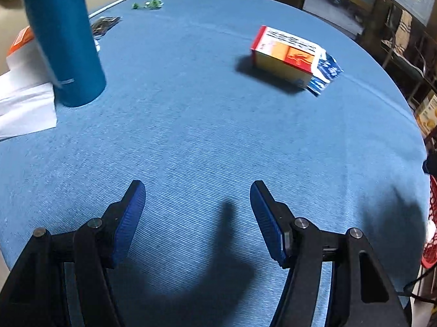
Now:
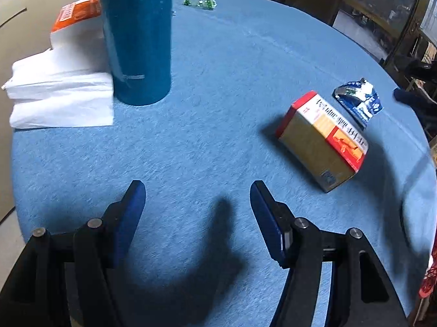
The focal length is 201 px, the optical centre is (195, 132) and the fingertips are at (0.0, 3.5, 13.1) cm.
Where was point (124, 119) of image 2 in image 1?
[65, 120]
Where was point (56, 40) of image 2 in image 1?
[11, 62]
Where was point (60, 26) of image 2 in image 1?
[13, 49]
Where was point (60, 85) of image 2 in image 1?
[14, 100]
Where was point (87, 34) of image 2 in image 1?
[33, 53]
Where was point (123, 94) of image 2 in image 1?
[65, 99]
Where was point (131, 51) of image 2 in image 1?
[61, 62]
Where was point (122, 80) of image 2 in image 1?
[60, 87]
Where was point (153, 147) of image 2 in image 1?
[85, 139]
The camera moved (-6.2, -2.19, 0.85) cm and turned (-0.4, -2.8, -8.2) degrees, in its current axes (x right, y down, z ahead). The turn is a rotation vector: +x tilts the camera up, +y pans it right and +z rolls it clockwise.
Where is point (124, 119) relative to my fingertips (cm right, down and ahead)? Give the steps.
Same point in image 1: (65, 120)
Lens distortion: too large to triangulate
Depth by eye: about 18.5 cm
Right of the camera: about -6.9 cm
Down from the camera: about -1.2 cm
From the fingertips = (right, down, depth) - fingertips = (-6.9, -1.2, 18.5) - (0.0, 3.5, 13.1) = (-6.9, -4.7, 5.4) cm
If I closed now, would that point be between the fingertips? no
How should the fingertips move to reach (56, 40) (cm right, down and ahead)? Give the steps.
Same point in image 1: (11, 62)
Lens distortion: too large to triangulate
Depth by eye: about 17.7 cm
Right of the camera: about -16.6 cm
Down from the camera: about -10.9 cm
From the fingertips = (right, down, depth) - fingertips = (-16.6, -10.9, 17.7) - (0.0, 3.5, 13.1) = (-16.6, -14.4, 4.6) cm
If I closed now, would that point be between the fingertips? no
